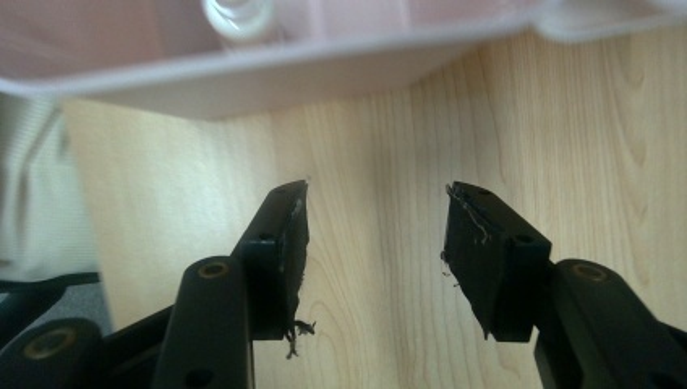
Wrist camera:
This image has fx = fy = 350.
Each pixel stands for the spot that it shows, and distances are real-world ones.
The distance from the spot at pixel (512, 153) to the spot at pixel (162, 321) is 216 mm.
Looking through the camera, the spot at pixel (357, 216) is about 219 mm away.
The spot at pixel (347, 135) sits 212 mm from the camera.
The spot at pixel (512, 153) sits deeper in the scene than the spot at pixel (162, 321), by 155 mm.
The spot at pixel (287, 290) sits 77 mm from the camera.
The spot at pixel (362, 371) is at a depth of 234 mm.
